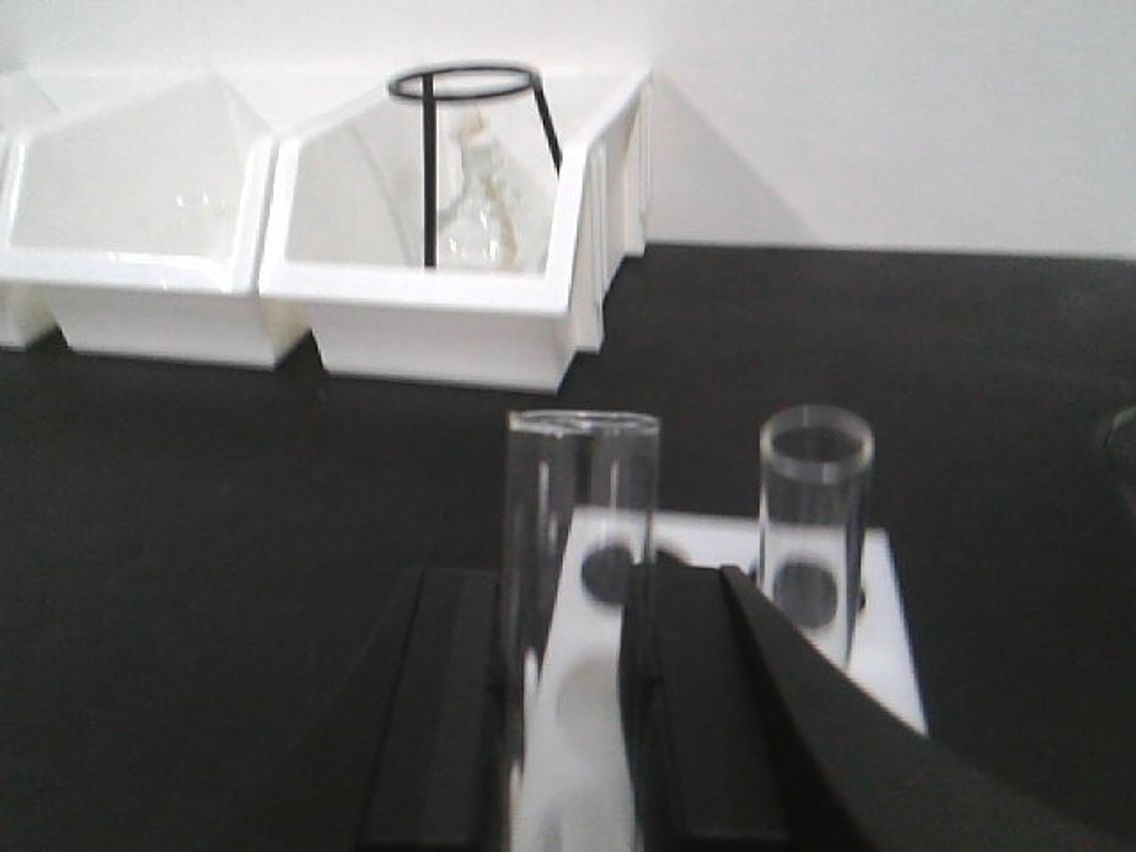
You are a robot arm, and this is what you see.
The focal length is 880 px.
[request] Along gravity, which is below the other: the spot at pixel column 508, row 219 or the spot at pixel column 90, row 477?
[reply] The spot at pixel column 90, row 477.
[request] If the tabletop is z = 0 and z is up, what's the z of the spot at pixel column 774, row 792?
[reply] 6.0 inches.
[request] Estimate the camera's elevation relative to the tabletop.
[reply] 8.8 inches.
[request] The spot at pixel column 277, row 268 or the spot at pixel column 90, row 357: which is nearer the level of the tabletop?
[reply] The spot at pixel column 90, row 357.
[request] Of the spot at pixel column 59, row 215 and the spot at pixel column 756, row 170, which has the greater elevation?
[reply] The spot at pixel column 59, row 215.
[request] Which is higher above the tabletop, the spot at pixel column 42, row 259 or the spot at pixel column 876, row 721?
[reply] The spot at pixel column 876, row 721.
